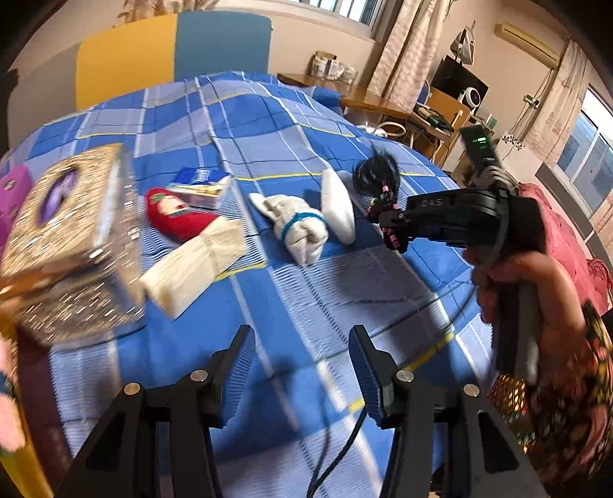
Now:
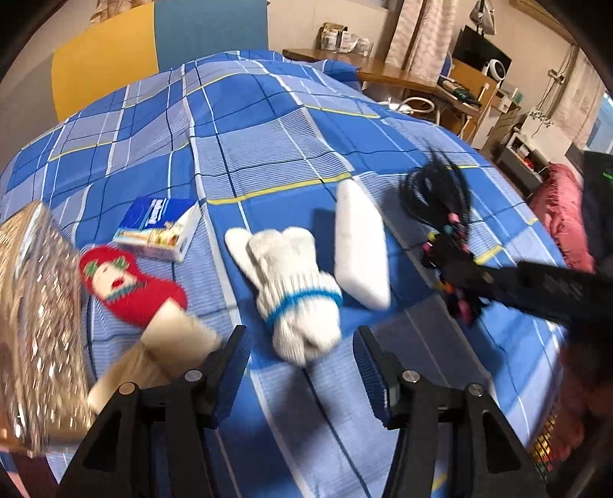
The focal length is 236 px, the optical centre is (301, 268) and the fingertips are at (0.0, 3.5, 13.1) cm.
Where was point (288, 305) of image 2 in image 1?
[297, 218]
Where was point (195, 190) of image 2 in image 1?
[224, 170]
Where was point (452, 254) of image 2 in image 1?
[383, 209]
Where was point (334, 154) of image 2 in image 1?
[319, 158]
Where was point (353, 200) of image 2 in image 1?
[332, 180]
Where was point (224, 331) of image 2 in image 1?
[250, 246]
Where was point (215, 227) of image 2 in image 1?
[241, 191]
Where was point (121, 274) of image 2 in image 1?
[181, 203]
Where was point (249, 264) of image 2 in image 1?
[267, 210]
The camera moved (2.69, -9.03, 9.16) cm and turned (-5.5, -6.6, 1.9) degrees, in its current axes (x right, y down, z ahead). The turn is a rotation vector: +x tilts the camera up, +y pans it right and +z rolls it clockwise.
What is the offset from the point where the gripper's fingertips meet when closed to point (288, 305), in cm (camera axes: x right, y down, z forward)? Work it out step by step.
Same point in image 1: (297, 218)
Lens distortion: small
Corrected for the turn = (297, 218) rotated by (5.5, 6.6, -1.9) degrees = (322, 193)
Disparity in y = 193 - 305 = -112 px
Pixels from centre = 193 - 268 = -75 px
Depth = (focal length × move down - pixels from centre × move ahead) / disparity = (236 × (-9.03) - (-75) × 9.16) / (-112) = (-2131.08 - (-687)) / (-112) = -1444.08 / (-112) = 12.9 cm
Right of the camera = (x - centre x) × depth / focal length = (288 - 301) × 12.9 / 236 = -0.7 cm
Down from the camera = (y - centre y) × depth / focal length = (305 - 268) × 12.9 / 236 = 2.0 cm
From the fingertips = (right, down, depth) - fingertips = (-0.7, 2.0, 12.9) - (0.0, 3.5, 13.1) = (-0.7, -1.5, -0.2) cm
If I closed now, would that point be between the fingertips? maybe
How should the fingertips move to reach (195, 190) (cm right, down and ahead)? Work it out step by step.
Same point in image 1: (224, 170)
Lens distortion: significant, but it mostly cancels in the depth
Corrected for the turn = (224, 170) rotated by (5.5, 6.6, -1.9) degrees = (247, 148)
Disparity in x = 247 - 195 = 52 px
Pixels from centre = 247 - 301 = -54 px
Depth = (focal length × move right - pixels from centre × move ahead) / disparity = (236 × 2.69 - (-54) × 9.16) / 52 = (634.84 - (-494.64)) / 52 = 1129.48 / 52 = 21.7 cm
Right of the camera ≈ -10.9 cm
Down from the camera ≈ -7.9 cm
From the fingertips = (right, down, depth) - fingertips = (-10.9, -7.9, 21.7) - (0.0, 3.5, 13.1) = (-10.9, -11.4, 8.6) cm
If I closed now, would that point be between the fingertips? no
